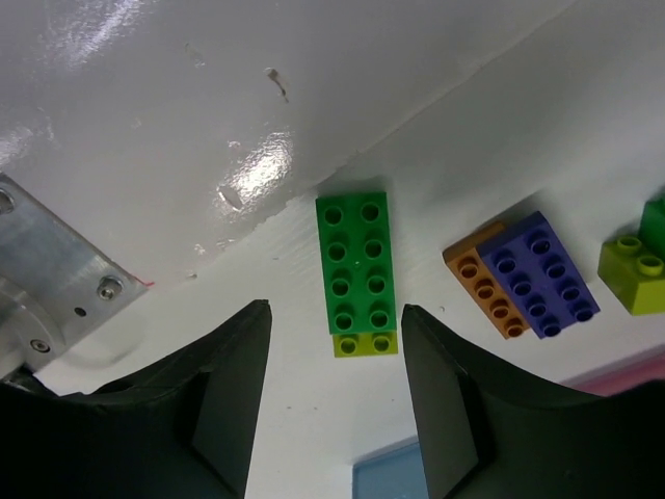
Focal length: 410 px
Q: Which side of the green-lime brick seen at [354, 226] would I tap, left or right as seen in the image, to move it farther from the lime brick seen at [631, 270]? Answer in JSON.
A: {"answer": "right"}
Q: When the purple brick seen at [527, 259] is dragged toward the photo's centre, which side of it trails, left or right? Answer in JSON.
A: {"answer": "right"}
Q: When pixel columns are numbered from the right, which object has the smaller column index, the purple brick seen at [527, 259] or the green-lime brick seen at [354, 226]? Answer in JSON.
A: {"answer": "the purple brick"}
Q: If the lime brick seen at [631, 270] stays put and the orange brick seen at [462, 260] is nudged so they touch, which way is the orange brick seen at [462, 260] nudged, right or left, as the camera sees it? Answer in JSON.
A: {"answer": "right"}
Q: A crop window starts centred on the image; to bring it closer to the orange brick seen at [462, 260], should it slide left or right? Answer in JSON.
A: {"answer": "right"}
